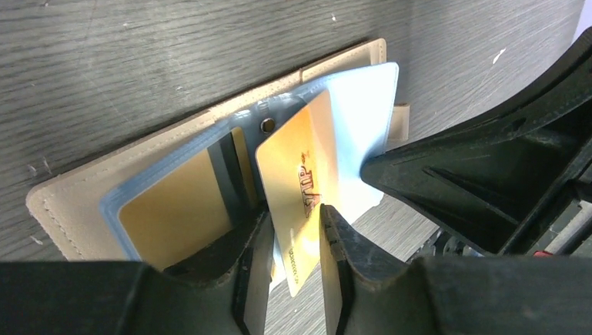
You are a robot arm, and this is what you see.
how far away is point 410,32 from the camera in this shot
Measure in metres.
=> 0.191m
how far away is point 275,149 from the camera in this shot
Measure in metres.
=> 0.128m
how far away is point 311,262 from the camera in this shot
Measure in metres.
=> 0.171m
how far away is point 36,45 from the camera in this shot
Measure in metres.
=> 0.083m
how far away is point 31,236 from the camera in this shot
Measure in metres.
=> 0.095m
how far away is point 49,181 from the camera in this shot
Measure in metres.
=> 0.093m
